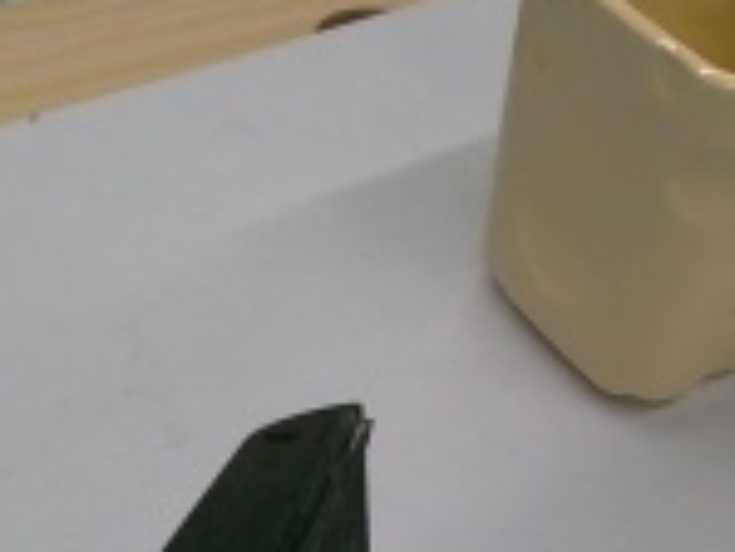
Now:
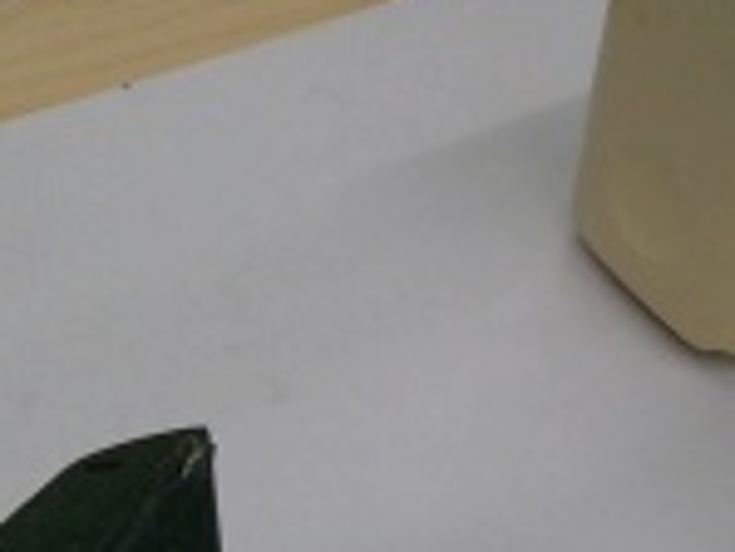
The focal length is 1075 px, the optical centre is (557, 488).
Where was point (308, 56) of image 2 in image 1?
[225, 90]
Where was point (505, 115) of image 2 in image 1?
[424, 153]
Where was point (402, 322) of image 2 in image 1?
[308, 363]
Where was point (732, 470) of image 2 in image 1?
[640, 516]
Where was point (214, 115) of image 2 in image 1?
[125, 149]
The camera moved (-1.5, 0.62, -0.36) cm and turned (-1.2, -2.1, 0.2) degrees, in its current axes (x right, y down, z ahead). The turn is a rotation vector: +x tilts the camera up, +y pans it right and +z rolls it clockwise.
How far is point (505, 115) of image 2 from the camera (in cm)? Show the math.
Same point in image 1: (424, 153)
Lens distortion: small
With the camera's turn undone = (424, 153) rotated by (1.2, 2.1, -0.2) degrees = (462, 130)
Disparity in x = 462 - 505 = -43 px
Pixels from centre = 462 - 557 = -95 px
Depth = (focal length * move right - pixels from centre * move ahead) / disparity = (1075 * (-1.5) - (-95) * (-0.36)) / (-43) = (-1612.5 - 34.2) / (-43) = -1646.7 / (-43) = 38.3 cm
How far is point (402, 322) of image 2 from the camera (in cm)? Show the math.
Same point in image 1: (308, 363)
Lens distortion: small
With the camera's turn undone = (308, 363) rotated by (1.2, 2.1, -0.2) degrees = (348, 342)
Disparity in x = 348 - 402 = -54 px
Pixels from centre = 348 - 557 = -209 px
Depth = (focal length * move right - pixels from centre * move ahead) / disparity = (1075 * (-1.5) - (-209) * (-0.36)) / (-54) = (-1612.5 - 75.24) / (-54) = -1687.74 / (-54) = 31.3 cm
